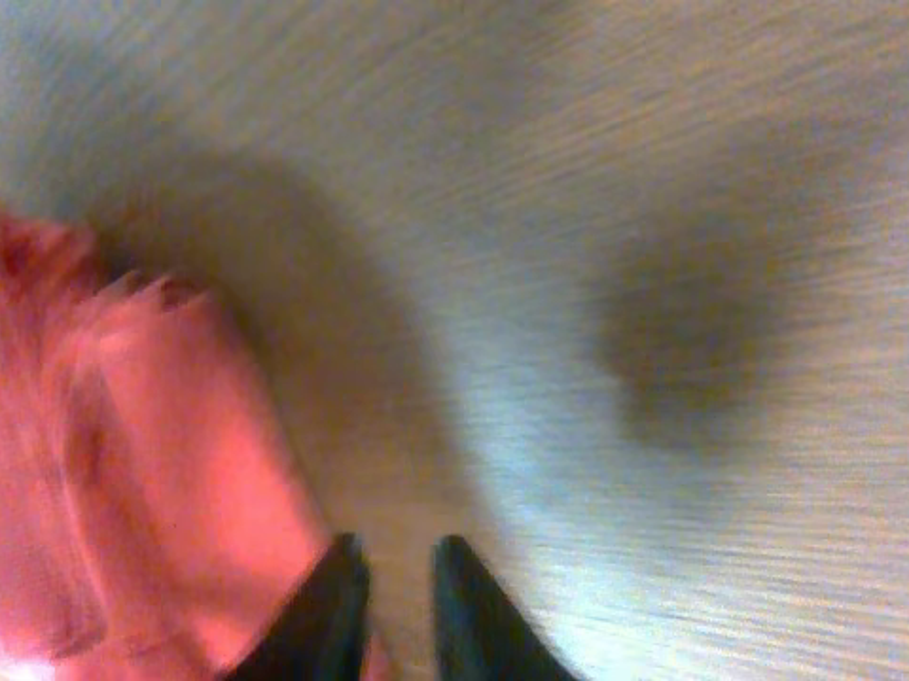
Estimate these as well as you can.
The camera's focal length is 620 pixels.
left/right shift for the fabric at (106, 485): 6.5 cm to the left
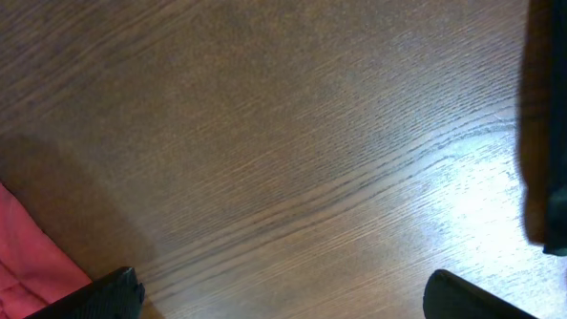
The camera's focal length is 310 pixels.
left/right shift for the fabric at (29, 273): 17.2 cm to the left
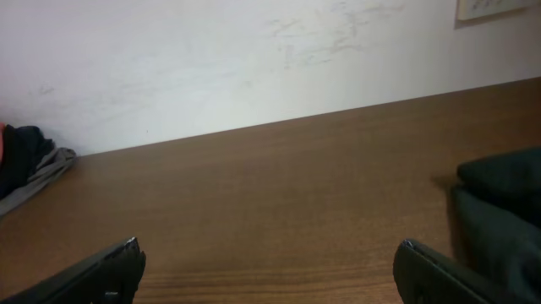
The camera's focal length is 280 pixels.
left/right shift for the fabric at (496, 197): 23.3 cm to the right
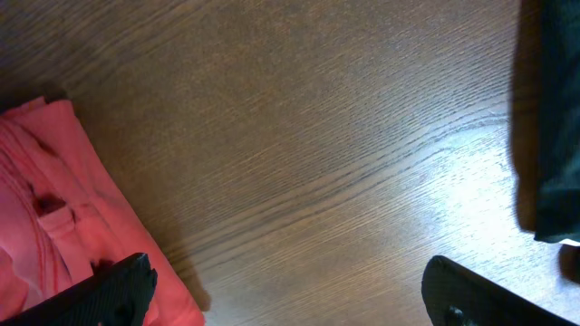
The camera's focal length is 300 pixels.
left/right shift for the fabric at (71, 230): 15.2 cm to the left
